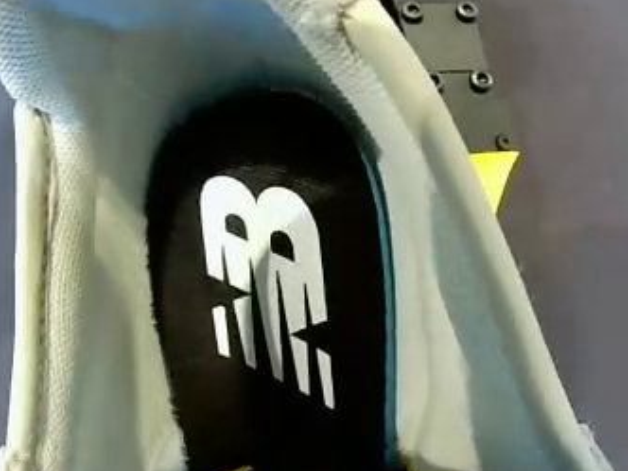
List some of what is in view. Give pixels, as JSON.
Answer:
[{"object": "insole", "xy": [273, 279]}, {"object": "white knit shoe", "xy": [57, 335]}]

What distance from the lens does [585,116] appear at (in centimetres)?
12.5

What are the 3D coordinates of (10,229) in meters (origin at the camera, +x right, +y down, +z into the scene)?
(-0.150, -0.013, 0.157)

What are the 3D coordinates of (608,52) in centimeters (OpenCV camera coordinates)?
(12.5, -9.1, 12.8)

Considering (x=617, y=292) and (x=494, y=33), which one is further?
(x=494, y=33)

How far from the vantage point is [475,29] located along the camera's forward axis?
85 mm

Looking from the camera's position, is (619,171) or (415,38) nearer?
(415,38)

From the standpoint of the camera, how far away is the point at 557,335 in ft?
0.380

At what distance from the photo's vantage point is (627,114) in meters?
0.123

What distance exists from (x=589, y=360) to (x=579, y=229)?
4.7 cm

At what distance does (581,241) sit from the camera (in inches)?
4.69

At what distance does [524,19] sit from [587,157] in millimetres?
65

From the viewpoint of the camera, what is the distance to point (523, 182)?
12.5 centimetres

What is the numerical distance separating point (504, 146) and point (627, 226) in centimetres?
8.4

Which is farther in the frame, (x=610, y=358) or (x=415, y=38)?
(x=610, y=358)

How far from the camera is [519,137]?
5.04 inches

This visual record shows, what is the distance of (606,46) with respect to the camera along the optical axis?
12.8cm
